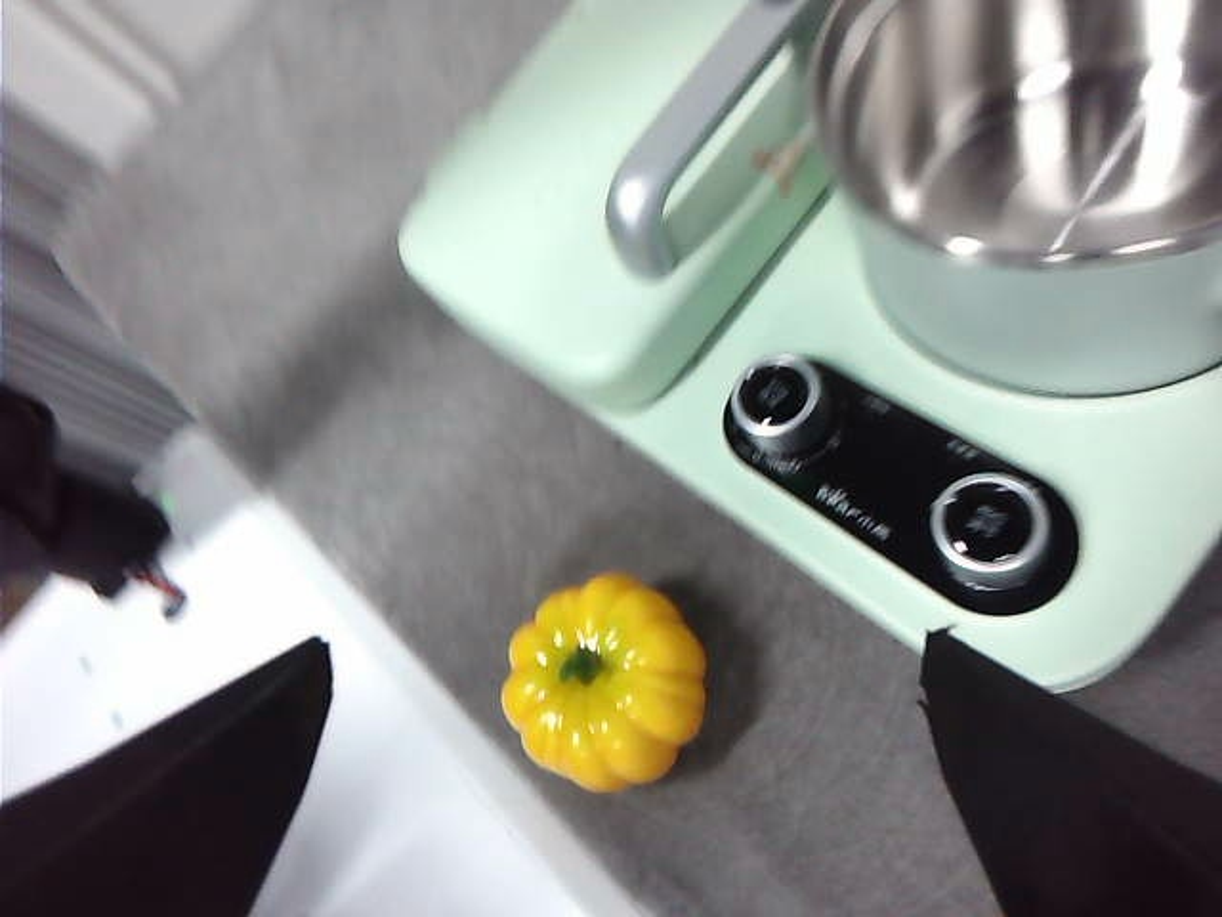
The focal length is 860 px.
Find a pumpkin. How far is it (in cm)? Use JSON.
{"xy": [608, 682], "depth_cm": 31.9}
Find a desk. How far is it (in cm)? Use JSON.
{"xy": [480, 459], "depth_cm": 45.3}
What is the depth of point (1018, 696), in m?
0.098
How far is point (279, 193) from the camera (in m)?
0.615
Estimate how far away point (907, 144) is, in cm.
30.0
